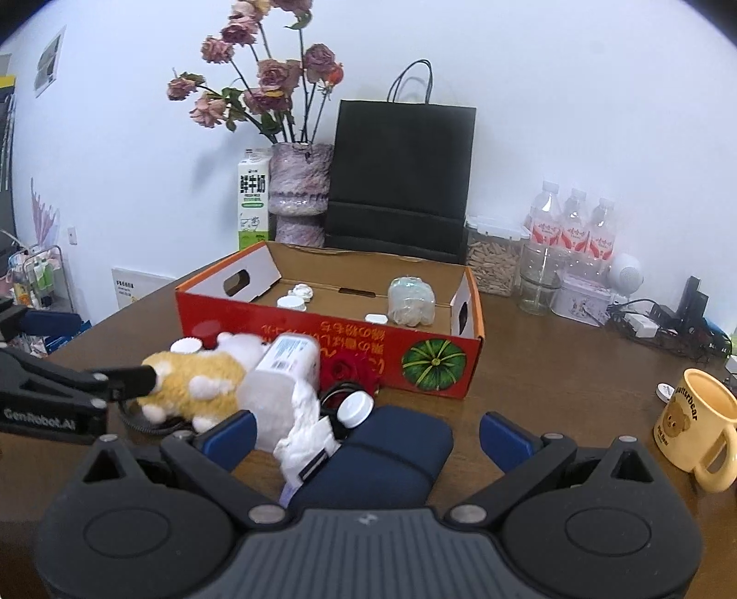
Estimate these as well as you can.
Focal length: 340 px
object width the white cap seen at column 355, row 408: 3.1 cm.
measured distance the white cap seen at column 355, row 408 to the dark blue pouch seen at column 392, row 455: 5.9 cm.
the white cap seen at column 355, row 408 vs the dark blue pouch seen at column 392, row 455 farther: The white cap.
